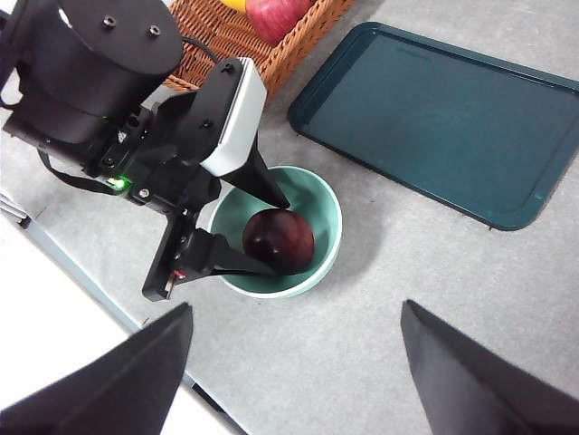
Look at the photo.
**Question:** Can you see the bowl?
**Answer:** Yes

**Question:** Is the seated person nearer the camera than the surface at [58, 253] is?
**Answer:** Not in view

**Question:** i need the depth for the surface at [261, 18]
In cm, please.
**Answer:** 44.0 cm

